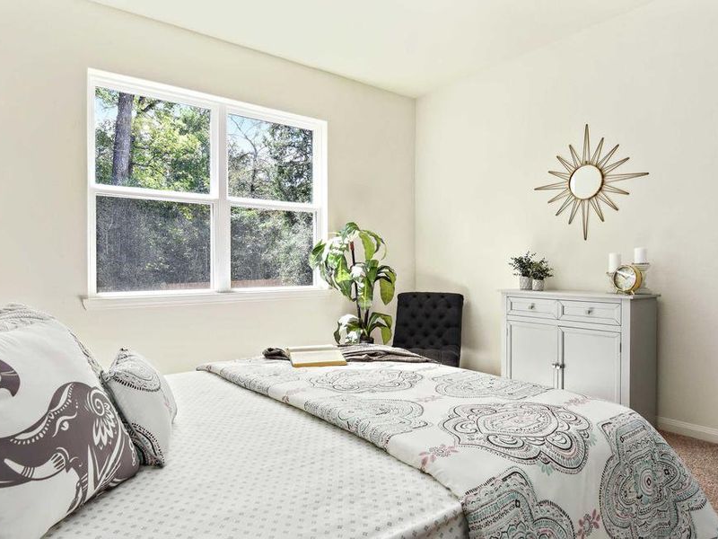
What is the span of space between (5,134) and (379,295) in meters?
3.03

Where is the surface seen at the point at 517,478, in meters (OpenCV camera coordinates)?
(0.36, 0.48, 1.13)

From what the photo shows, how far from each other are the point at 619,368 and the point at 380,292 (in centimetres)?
183

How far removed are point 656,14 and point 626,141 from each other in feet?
2.59

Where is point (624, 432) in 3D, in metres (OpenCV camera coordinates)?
(0.77, 0.48, 1.44)

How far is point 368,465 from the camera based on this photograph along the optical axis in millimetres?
1182

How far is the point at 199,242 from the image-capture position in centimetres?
358

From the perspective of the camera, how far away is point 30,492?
837mm

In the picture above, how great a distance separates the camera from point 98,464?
0.99m

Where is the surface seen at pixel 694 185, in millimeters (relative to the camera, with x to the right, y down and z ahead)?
(2044, -512, 3019)

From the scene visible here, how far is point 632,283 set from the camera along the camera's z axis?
303cm

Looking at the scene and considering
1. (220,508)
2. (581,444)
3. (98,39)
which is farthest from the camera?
(98,39)

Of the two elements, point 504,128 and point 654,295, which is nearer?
point 654,295

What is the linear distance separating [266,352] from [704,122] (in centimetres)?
290

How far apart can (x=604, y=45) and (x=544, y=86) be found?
482mm

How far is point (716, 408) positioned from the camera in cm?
296

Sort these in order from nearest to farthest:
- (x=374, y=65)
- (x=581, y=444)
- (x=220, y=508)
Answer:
(x=220, y=508)
(x=581, y=444)
(x=374, y=65)

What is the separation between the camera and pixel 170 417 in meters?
1.40

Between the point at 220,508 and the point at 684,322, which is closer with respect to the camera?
the point at 220,508

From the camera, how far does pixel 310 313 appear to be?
13.5ft

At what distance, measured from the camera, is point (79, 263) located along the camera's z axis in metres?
3.03

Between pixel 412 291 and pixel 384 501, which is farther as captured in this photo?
pixel 412 291

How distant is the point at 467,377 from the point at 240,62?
2935 millimetres
